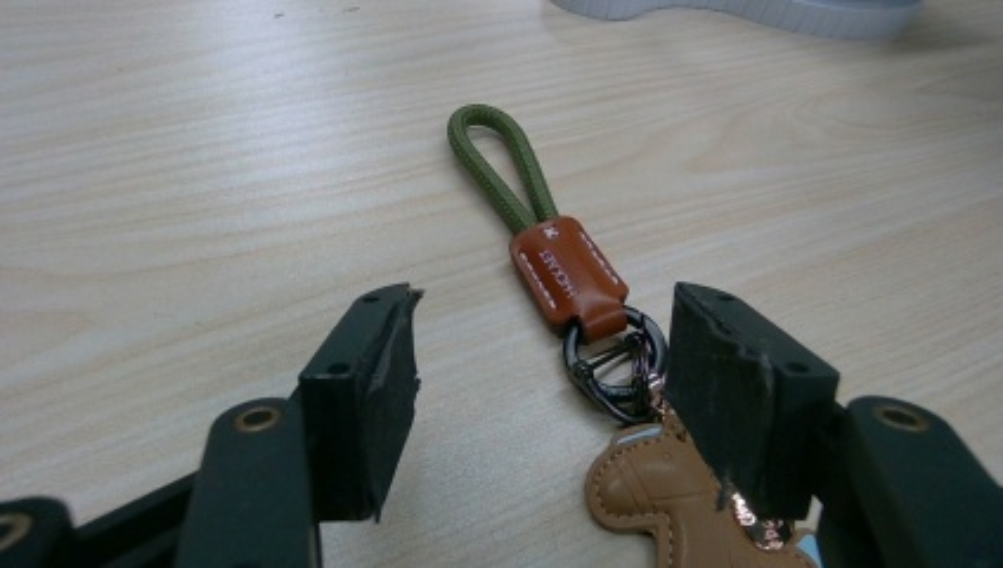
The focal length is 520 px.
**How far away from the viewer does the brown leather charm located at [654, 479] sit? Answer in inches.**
4.6 inches.

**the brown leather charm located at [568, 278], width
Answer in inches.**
1.0 inches or so.

